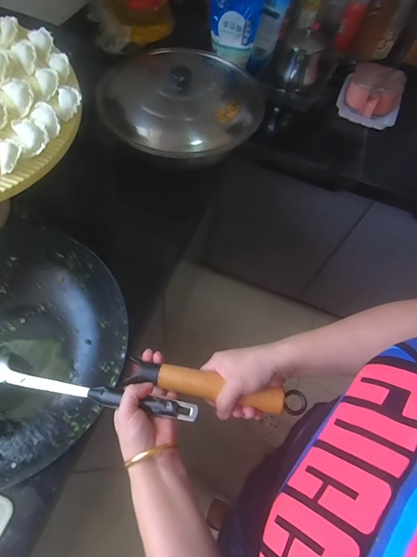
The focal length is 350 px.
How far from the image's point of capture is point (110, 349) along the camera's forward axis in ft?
1.689

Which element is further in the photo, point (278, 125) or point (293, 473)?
point (278, 125)

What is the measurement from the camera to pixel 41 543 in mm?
591

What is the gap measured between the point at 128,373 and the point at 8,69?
0.477m

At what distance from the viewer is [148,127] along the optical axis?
2.075 feet

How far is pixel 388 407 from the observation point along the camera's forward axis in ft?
0.867

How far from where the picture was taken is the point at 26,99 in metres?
0.469

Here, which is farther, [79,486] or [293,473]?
[79,486]

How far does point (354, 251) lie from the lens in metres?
1.022

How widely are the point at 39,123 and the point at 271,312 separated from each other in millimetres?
1047

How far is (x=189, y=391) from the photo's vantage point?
0.431 m

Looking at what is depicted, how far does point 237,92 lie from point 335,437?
65.9cm

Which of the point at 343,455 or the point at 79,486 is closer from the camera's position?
the point at 343,455

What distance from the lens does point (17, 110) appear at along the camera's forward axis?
47.1 cm

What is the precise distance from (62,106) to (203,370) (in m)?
0.416

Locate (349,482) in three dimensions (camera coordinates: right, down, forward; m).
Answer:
(0.090, 0.129, 0.245)

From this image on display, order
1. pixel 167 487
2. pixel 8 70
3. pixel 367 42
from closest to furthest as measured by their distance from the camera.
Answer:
pixel 167 487 < pixel 8 70 < pixel 367 42

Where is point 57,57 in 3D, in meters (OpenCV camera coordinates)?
(-0.235, -0.343, 0.503)

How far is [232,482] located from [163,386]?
2.617 ft

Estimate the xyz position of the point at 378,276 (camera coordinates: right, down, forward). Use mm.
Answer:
(497, -12, 1062)

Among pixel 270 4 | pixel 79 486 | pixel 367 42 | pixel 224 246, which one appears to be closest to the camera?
pixel 79 486

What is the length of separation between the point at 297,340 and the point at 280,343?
0.062 ft

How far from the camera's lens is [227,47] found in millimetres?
804
